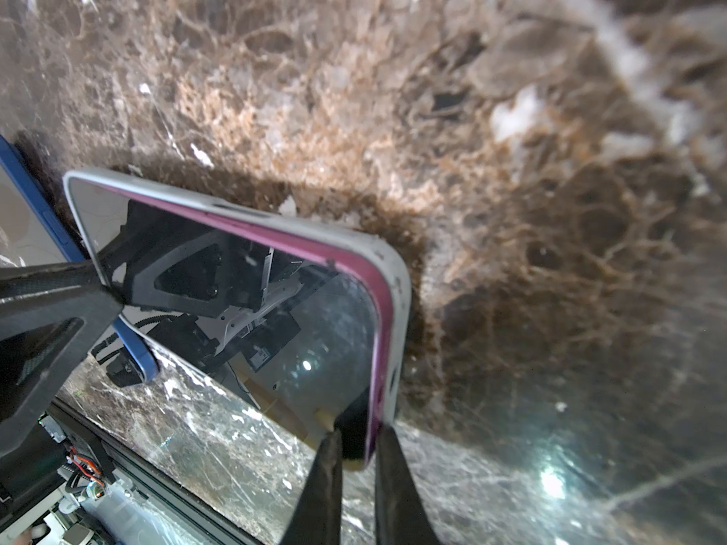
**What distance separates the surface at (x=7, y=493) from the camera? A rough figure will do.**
Approx. 324 mm

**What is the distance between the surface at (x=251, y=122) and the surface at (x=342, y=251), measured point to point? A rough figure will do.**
Approx. 44 mm

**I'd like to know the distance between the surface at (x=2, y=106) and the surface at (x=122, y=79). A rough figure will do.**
Approx. 110 mm

